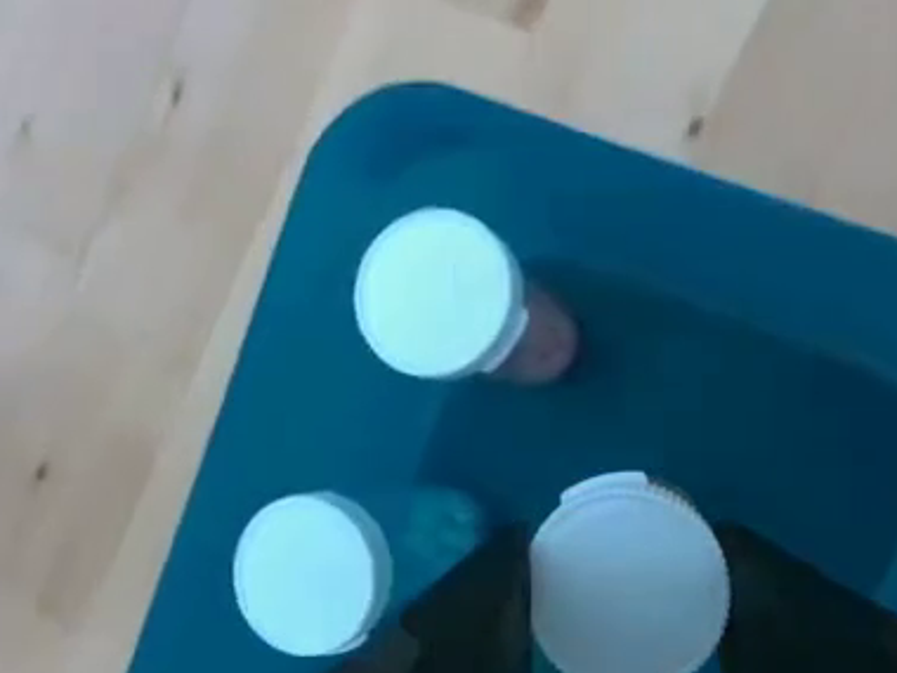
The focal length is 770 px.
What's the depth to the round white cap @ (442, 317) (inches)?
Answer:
Depth: 4.6in.
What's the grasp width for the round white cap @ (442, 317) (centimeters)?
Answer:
Maybe 2.7cm.
